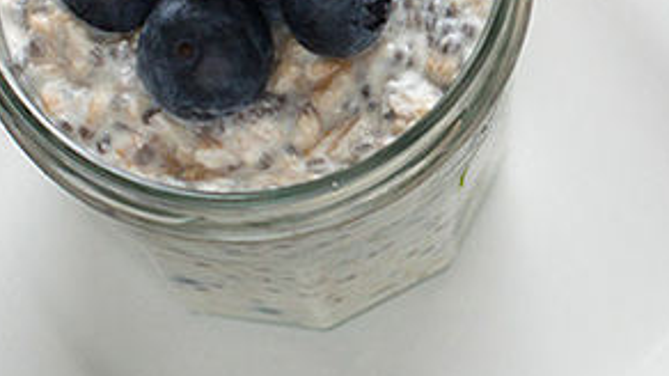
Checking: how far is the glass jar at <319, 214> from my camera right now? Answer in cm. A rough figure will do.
31 cm.
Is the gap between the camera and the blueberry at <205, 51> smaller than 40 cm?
Yes.
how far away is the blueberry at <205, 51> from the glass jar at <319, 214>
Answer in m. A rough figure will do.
0.03 m.
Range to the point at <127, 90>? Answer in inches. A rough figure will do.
12 in.
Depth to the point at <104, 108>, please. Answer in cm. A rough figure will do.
31 cm.
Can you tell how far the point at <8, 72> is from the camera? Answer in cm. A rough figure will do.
32 cm.
